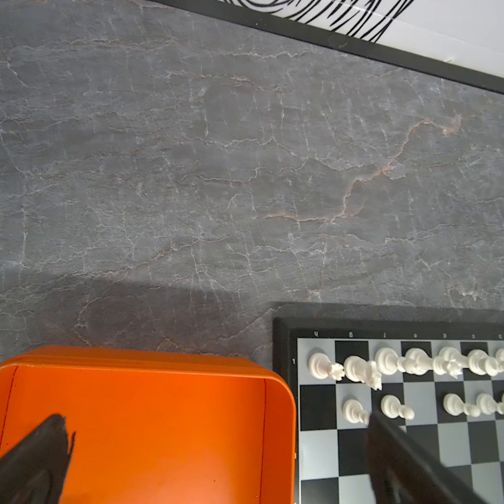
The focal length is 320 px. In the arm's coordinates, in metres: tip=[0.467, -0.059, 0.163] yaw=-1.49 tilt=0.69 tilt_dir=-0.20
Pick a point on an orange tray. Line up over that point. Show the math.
Orange tray: at (182, 425)
Spot straight below the gripper: (178, 373)
Error right in the picture ~ 0.010 m
Error up in the picture ~ -0.043 m
Picture right, in the arm's axes = (cos(yaw), sin(yaw)) = (cos(-1.49), sin(-1.49)) = (0.081, -0.997)
Picture up, in the arm's axes = (-sin(yaw), cos(yaw)) = (0.997, 0.081)
Move = error right * picture right + error up * picture up = 0.010 * (0.081, -0.997) + (-0.043) * (0.997, 0.081) = (-0.042, -0.013) m
Goal = tip + move = (0.467, -0.059) + (-0.042, -0.013) = (0.425, -0.072) m
Distance to move = sqrt((-0.042)**2 + (-0.013)**2) = 0.044 m
Lined up already (within 0.02 m)? 0.044 >= 0.02, so no
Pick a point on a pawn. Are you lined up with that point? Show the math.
Pawn: at (396, 409)
Spot straight below the gripper: (178, 373)
Error right in the picture ~ 0.176 m
Error up in the picture ~ -0.036 m
Picture right, in the arm's axes = (cos(yaw), sin(yaw)) = (cos(-1.49), sin(-1.49)) = (0.081, -0.997)
Picture up, in the arm's axes = (-sin(yaw), cos(yaw)) = (0.997, 0.081)
Move = error right * picture right + error up * picture up = 0.176 * (0.081, -0.997) + (-0.036) * (0.997, 0.081) = (-0.022, -0.178) m
Goal = tip + move = (0.467, -0.059) + (-0.022, -0.178) = (0.445, -0.237) m
Distance to move = sqrt((-0.022)**2 + (-0.178)**2) = 0.179 m
Lined up (within 0.02 m)? 0.179 >= 0.02, so no
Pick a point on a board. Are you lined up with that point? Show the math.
Board: at (496, 450)
Spot straight below the gripper: (178, 373)
Error right in the picture ~ 0.284 m
Error up in the picture ~ -0.077 m
Picture right, in the arm's axes = (cos(yaw), sin(yaw)) = (cos(-1.49), sin(-1.49)) = (0.081, -0.997)
Picture up, in the arm's axes = (-sin(yaw), cos(yaw)) = (0.997, 0.081)
Move = error right * picture right + error up * picture up = 0.284 * (0.081, -0.997) + (-0.077) * (0.997, 0.081) = (-0.054, -0.289) m
Goal = tip + move = (0.467, -0.059) + (-0.054, -0.289) = (0.413, -0.348) m
Distance to move = sqrt((-0.054)**2 + (-0.289)**2) = 0.294 m
Lined up (within 0.02 m)? 0.294 >= 0.02, so no
